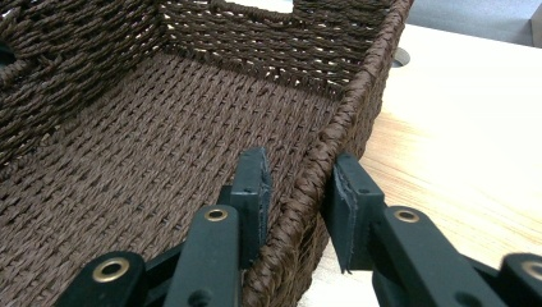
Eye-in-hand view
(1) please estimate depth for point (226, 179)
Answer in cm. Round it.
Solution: 21 cm
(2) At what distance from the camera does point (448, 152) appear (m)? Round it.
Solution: 0.24 m
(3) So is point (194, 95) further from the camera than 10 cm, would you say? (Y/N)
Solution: Y
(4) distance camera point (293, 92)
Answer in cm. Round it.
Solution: 26 cm
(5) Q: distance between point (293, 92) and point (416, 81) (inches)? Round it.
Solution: 6 in
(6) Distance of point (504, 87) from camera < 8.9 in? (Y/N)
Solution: N
